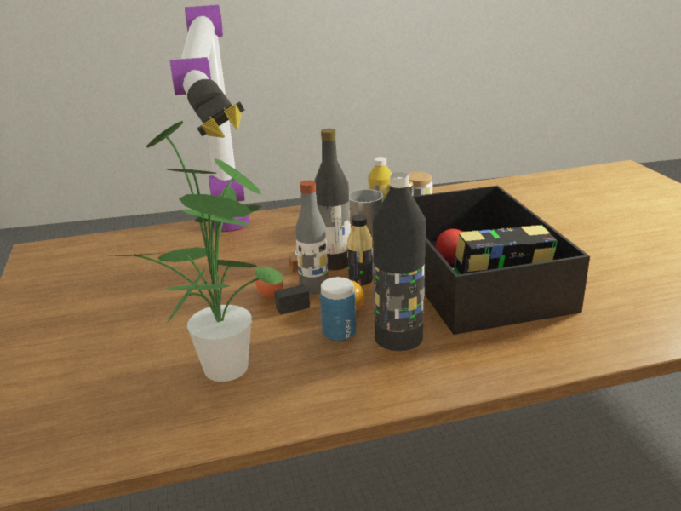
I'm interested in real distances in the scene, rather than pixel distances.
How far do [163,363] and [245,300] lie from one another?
23.9cm

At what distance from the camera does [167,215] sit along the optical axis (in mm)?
3714

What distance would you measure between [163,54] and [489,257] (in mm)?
2665

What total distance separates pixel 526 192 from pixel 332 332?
0.868 metres

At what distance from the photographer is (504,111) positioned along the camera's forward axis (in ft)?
12.732

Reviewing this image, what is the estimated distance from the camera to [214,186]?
1.610 metres

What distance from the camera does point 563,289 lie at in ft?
4.035

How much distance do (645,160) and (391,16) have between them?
75.08 inches

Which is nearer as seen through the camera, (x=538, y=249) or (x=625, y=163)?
(x=538, y=249)

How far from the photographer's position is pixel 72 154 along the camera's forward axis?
11.590 ft

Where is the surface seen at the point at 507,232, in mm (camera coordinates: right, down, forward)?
(320, -43, 1276)

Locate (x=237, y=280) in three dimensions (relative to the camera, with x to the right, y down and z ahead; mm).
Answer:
(-221, 54, 1427)

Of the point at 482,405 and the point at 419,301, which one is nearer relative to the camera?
the point at 482,405

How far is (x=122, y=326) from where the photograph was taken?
1280 millimetres

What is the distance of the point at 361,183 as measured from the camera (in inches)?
154.00

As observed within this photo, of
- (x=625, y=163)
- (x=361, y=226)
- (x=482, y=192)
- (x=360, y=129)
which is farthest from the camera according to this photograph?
(x=360, y=129)

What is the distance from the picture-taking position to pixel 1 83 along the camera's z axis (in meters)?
3.317
